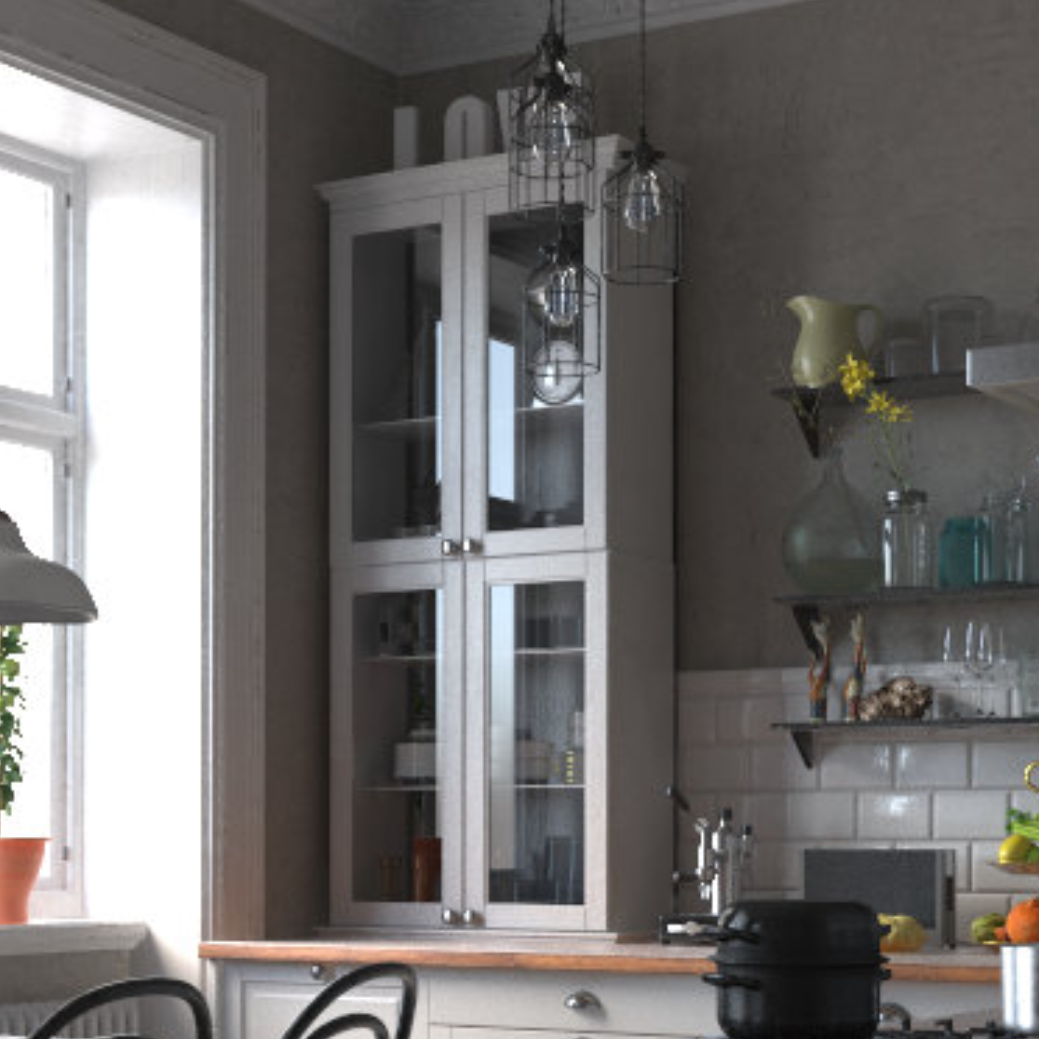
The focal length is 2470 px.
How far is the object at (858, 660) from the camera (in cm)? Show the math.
Edges: (863, 611), (850, 721)
Actual size ≈ 26.0 cm
Size in pixels = √((863 − 850)² + (721 − 611)²) = 111 px
Distance from the camera = focal length × actual size / size in pixels = 2470 × 26.0 / 111 = 578.6 cm
